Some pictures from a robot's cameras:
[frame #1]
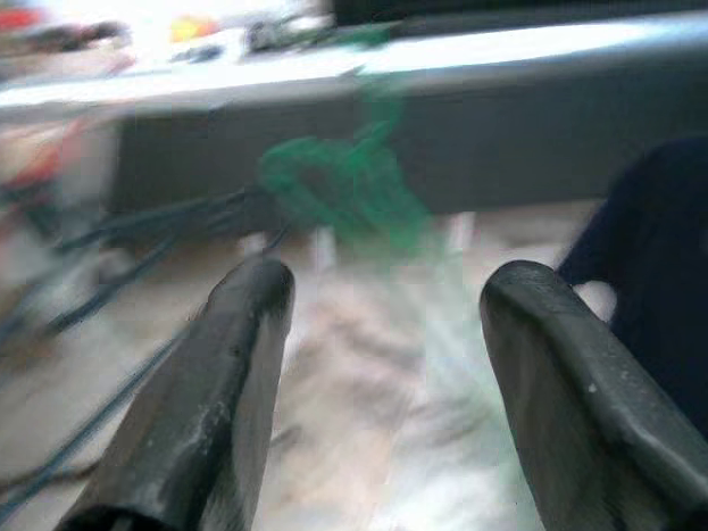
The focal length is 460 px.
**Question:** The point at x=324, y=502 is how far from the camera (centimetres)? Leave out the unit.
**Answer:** 81.2

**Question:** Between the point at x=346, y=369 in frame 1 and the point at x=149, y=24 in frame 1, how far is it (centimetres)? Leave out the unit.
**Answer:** 96.1

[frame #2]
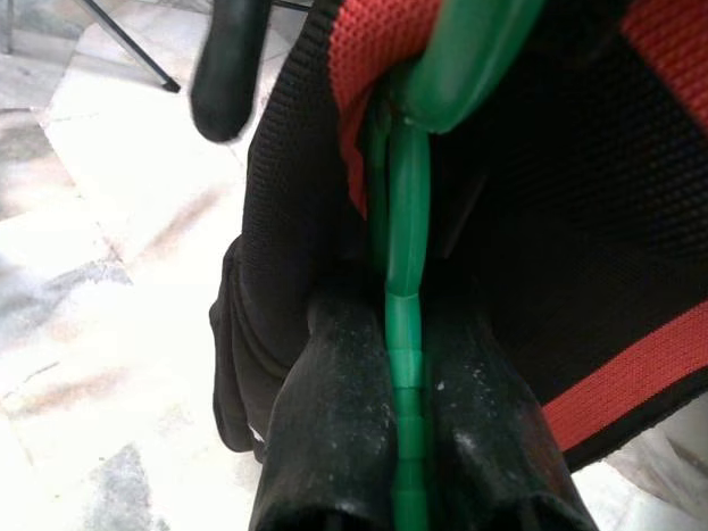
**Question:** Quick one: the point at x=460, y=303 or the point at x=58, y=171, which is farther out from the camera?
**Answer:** point at x=58, y=171

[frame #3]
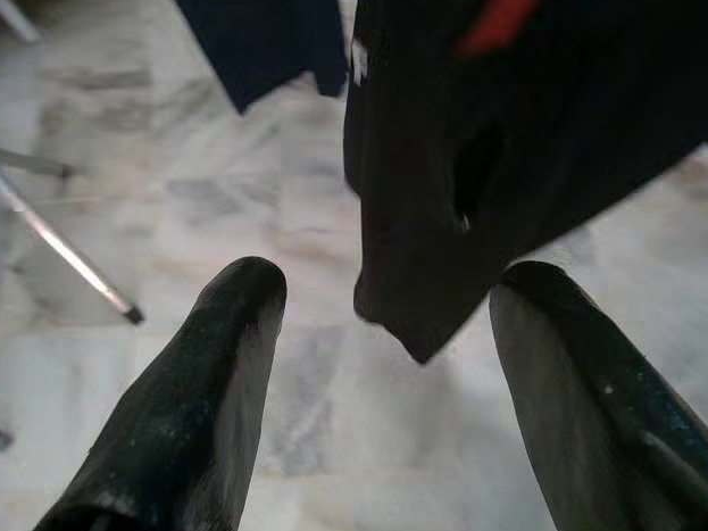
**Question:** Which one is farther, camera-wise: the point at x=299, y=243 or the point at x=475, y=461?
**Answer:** point at x=299, y=243

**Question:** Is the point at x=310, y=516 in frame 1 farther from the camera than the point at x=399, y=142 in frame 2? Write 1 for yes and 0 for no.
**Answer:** 1

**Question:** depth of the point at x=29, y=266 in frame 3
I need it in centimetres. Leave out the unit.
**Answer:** 92.4

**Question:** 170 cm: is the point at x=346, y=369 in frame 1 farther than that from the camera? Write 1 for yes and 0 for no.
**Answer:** 0

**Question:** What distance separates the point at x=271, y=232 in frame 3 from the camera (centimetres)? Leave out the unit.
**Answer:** 89.4

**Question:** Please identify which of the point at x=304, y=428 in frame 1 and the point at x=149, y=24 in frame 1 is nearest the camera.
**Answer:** point at x=304, y=428 in frame 1

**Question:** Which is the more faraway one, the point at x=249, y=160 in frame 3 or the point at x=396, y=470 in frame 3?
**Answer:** point at x=249, y=160 in frame 3

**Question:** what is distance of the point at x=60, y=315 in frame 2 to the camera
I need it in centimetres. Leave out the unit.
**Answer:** 81.9

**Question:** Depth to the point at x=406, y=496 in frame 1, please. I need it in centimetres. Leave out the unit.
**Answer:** 81.6

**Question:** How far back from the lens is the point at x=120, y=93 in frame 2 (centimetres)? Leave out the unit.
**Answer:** 104.9

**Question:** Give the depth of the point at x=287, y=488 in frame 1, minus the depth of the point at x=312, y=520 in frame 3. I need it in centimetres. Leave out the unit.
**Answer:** 13.9

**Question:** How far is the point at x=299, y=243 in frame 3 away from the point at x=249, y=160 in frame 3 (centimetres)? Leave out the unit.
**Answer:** 23.9

